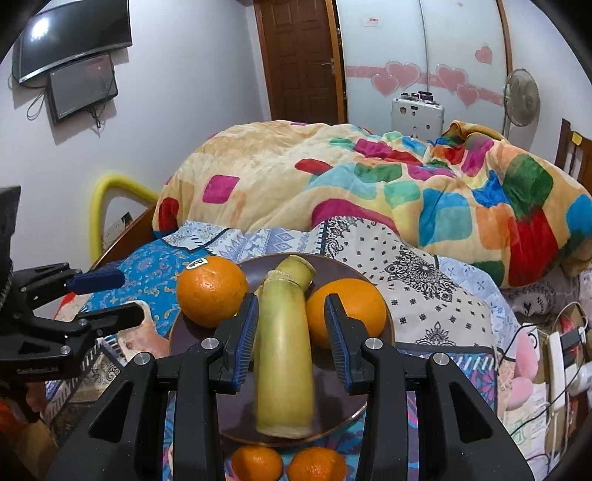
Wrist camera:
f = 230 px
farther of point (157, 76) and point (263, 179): point (157, 76)
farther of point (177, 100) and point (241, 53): point (241, 53)
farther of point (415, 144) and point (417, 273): point (415, 144)
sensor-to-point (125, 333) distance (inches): 7.1
